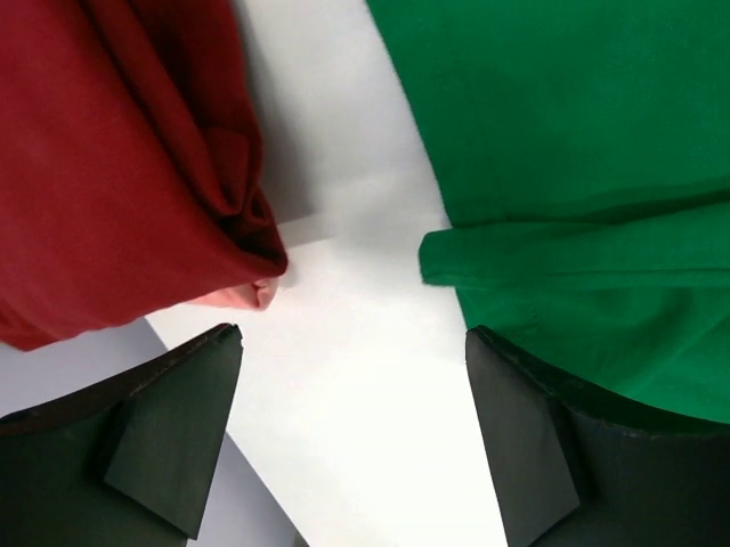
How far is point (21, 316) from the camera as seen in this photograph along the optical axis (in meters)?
0.245

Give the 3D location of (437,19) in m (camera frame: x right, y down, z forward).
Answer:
(0.019, -0.073, 0.124)

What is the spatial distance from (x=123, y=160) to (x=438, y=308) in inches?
5.10

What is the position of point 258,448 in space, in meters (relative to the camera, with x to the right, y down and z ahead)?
(-0.094, 0.143, 0.378)

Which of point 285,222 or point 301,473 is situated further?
point 301,473

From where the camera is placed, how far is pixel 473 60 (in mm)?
127

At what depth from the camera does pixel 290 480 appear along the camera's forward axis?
0.387m

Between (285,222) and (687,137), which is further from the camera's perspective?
(285,222)

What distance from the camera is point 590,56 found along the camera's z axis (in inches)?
4.44

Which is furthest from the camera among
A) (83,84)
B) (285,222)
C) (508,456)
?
(285,222)

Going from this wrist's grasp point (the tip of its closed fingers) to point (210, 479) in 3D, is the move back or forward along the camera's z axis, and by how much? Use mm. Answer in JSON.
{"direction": "back", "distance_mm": 26}

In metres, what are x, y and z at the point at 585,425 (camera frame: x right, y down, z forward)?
(0.033, 0.022, 0.066)

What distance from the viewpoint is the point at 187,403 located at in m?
0.107

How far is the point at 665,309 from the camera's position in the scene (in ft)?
0.437

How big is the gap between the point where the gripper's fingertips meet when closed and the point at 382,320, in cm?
6.6

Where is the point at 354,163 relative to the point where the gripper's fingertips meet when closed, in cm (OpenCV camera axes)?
(0.0, -6.1, 2.1)

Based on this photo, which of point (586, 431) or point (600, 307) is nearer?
point (586, 431)

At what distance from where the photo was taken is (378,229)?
0.184 metres

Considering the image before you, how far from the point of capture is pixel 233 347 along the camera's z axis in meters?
0.144

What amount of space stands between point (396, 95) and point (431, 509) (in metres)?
0.267

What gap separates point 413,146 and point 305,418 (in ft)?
0.712

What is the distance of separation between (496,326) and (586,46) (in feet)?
0.316

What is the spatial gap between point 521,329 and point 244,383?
221mm

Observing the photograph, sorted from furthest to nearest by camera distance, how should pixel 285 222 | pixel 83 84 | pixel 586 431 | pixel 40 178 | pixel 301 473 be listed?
pixel 301 473 → pixel 285 222 → pixel 40 178 → pixel 83 84 → pixel 586 431

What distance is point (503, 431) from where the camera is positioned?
10.6 cm

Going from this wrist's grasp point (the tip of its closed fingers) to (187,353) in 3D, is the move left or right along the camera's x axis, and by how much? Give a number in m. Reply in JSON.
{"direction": "left", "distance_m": 0.039}
